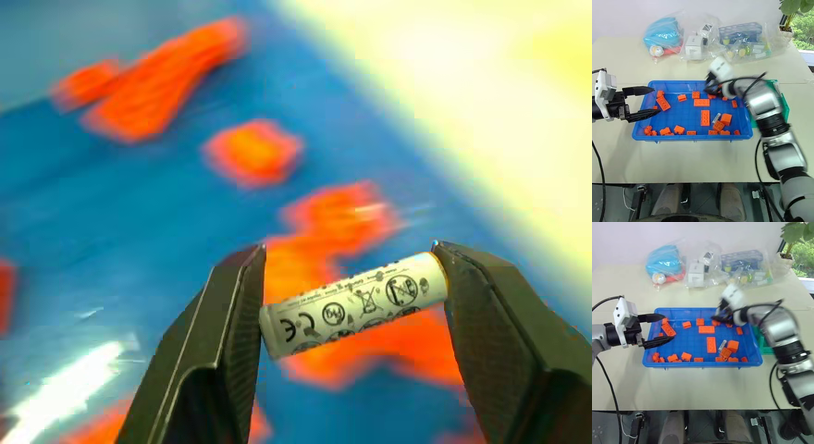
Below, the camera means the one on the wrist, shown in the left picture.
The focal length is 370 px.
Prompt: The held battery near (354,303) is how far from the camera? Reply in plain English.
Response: The held battery near (354,303) sits 8.8 cm from the camera.

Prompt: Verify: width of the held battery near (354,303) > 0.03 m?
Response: no

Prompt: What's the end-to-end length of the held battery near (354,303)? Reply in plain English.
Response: The true length of the held battery near (354,303), not its pixel size, is 4.7 cm.

